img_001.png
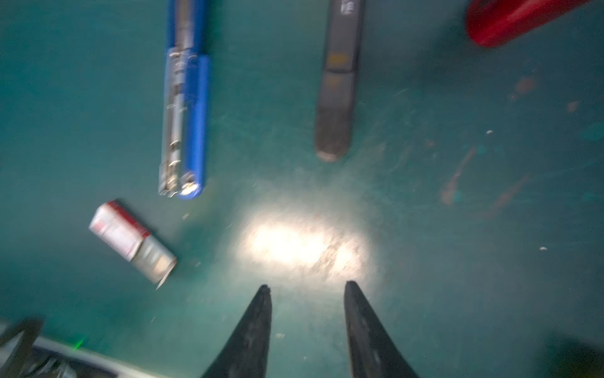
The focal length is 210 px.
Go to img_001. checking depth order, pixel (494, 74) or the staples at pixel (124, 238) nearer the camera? pixel (494, 74)
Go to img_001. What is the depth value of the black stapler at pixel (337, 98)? 21.1 centimetres
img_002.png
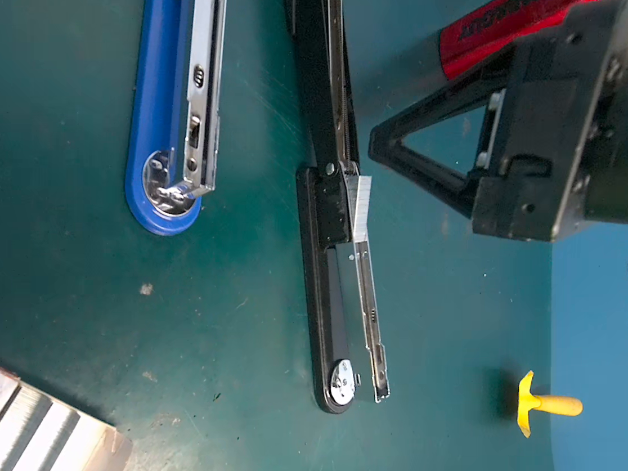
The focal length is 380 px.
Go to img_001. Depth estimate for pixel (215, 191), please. 25.6 centimetres
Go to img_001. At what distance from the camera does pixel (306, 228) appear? 24.3 centimetres
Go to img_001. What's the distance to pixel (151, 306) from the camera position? 30.9 centimetres
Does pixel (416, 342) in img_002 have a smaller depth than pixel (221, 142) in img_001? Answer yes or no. no
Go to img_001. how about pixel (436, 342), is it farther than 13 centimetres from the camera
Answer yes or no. yes
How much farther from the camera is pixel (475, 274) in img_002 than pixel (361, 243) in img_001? 19.9 centimetres
